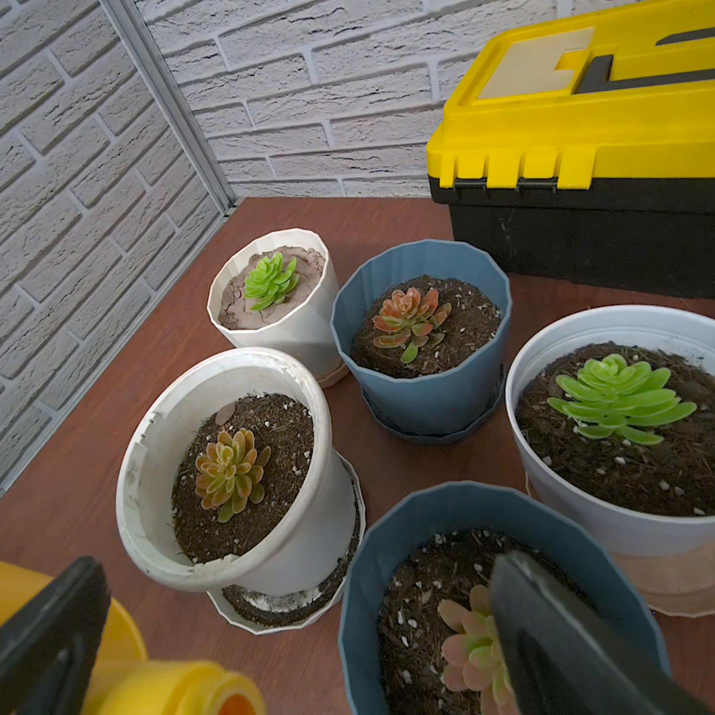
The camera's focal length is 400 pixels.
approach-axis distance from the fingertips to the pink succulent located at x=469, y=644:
6.0 centimetres
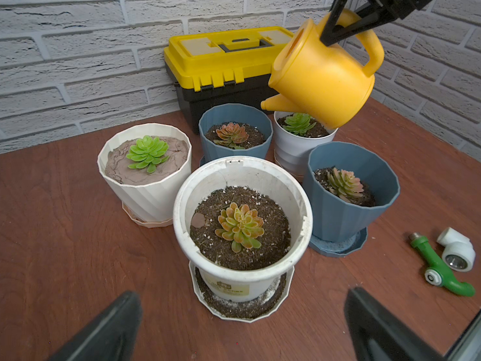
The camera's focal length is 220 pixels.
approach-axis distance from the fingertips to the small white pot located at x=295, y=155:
34.6 centimetres
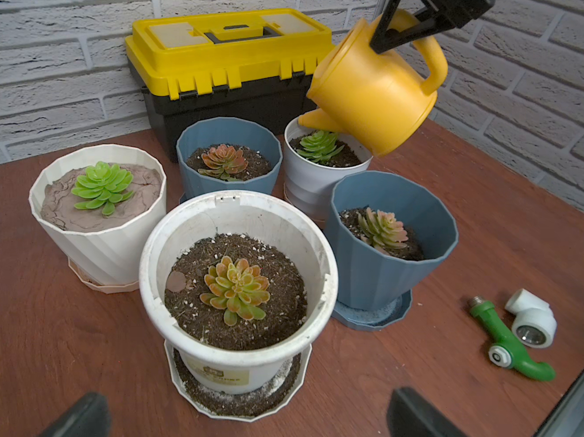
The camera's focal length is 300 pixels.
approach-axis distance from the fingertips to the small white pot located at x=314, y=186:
34.2 centimetres
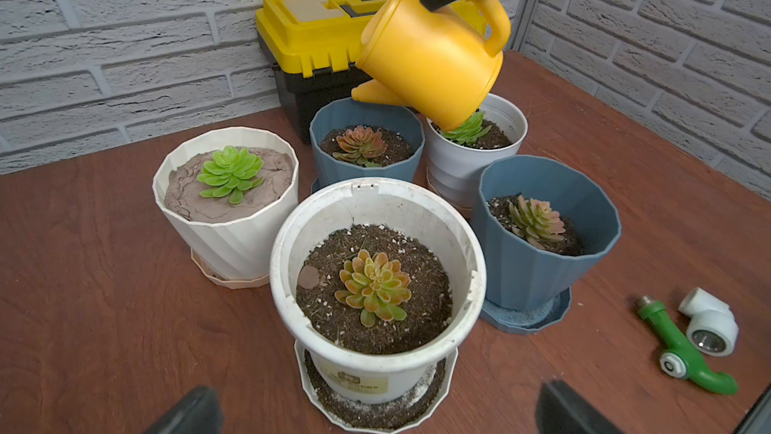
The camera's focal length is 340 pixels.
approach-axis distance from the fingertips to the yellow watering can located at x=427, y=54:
27.3 centimetres
